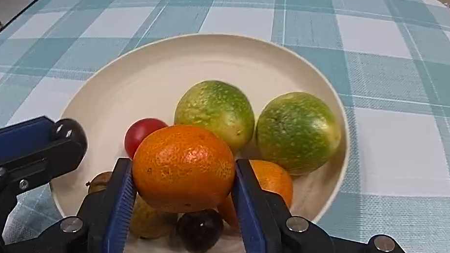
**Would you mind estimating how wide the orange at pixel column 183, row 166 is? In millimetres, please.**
The true width of the orange at pixel column 183, row 166 is 40 millimetres.

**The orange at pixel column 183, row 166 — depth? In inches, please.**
Looking through the camera, the orange at pixel column 183, row 166 is about 4.3 inches away.

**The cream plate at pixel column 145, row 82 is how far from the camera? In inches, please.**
Seen from the camera, the cream plate at pixel column 145, row 82 lies at a depth of 10.4 inches.

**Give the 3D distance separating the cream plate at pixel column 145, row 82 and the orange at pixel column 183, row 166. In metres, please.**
Going straight from the cream plate at pixel column 145, row 82 to the orange at pixel column 183, row 166 covers 0.163 metres.

